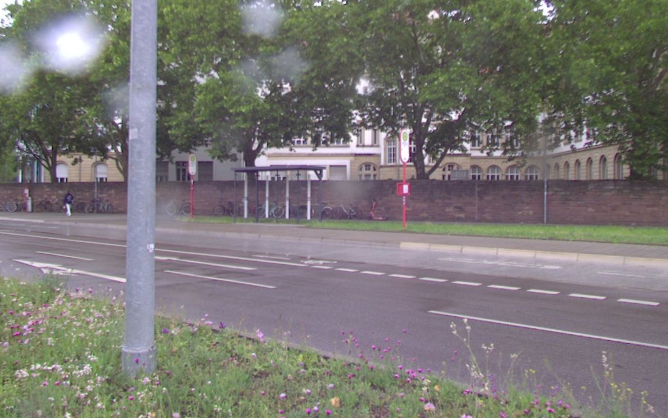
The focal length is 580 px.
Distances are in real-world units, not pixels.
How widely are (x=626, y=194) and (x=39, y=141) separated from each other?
3898cm

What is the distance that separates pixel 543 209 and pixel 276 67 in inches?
629

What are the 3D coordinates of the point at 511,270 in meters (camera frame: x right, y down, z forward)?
(3.88, 1.31, 12.94)

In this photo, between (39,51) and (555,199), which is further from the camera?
(39,51)

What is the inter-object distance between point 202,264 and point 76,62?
23.7 m

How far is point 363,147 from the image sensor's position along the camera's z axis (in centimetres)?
6486

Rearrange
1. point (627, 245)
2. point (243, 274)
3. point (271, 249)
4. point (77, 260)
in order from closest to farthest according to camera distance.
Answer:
point (243, 274) < point (77, 260) < point (627, 245) < point (271, 249)

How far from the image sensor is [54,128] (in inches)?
1459

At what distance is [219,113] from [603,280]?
2123 centimetres

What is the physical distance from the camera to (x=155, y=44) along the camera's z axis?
4002mm

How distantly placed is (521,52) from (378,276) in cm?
1731

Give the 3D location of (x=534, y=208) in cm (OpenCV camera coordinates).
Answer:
(1067, -3, 3130)

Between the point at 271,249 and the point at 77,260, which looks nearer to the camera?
the point at 77,260

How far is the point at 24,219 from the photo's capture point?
37.1m

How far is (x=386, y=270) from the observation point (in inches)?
511

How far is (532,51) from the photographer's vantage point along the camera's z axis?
25.0 meters

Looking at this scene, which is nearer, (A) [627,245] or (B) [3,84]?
(A) [627,245]

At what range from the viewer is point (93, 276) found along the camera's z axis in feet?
34.5

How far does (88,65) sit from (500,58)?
2213 centimetres

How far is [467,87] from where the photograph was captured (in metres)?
26.3

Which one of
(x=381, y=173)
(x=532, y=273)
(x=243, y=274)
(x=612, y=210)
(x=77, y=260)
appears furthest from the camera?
(x=381, y=173)

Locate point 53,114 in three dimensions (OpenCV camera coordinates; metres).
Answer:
(-18.04, -5.86, 36.13)

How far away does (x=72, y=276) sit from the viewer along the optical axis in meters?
10.7
